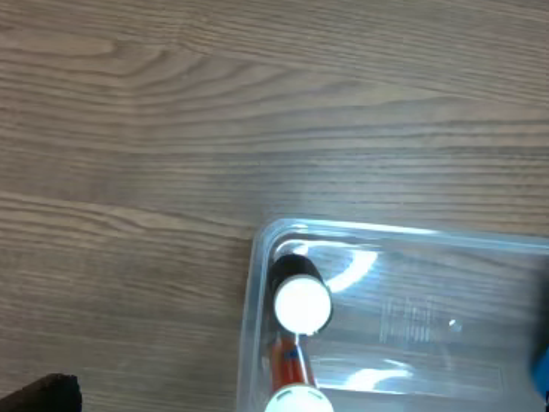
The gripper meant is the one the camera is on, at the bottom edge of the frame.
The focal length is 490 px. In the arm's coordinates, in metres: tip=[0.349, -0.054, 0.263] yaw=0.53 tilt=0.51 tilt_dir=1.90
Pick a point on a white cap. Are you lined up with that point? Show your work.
White cap: at (302, 296)
Spot straight below the gripper: (275, 311)
Error right in the image ≈ 0.015 m
Error up in the image ≈ 0.008 m
Image right, in the arm's axes = (cos(yaw), sin(yaw)) = (cos(0.53), sin(0.53)) = (0.863, 0.506)
Image up, in the arm's axes = (-sin(yaw), cos(yaw)) = (-0.506, 0.863)
Move = error right × image right + error up × image up = 0.015 × (0.863, 0.506) + 0.008 × (-0.506, 0.863) = (0.009, 0.014) m
New position = tip + move = (0.349, -0.054) + (0.009, 0.014) = (0.358, -0.040) m
Length of the move = √(0.009² + 0.014²) = 0.017 m
Lined up (within 0.02 m)? 0.017 < 0.02, so yes
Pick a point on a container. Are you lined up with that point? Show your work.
Container: at (454, 302)
Spot straight below the gripper: (275, 311)
Error right in the image ≈ 0.145 m
Error up in the image ≈ -0.008 m
Image right, in the arm's axes = (cos(yaw), sin(yaw)) = (cos(0.53), sin(0.53)) = (0.863, 0.506)
Image up, in the arm's axes = (-sin(yaw), cos(yaw)) = (-0.506, 0.863)
Move = error right × image right + error up × image up = 0.145 × (0.863, 0.506) + (-0.008) × (-0.506, 0.863) = (0.129, 0.066) m
New position = tip + move = (0.349, -0.054) + (0.129, 0.066) = (0.478, 0.012) m
Length of the move = √(0.129² + 0.066²) = 0.145 m
Lined up (within 0.02 m)? 0.145 ≥ 0.02, so no
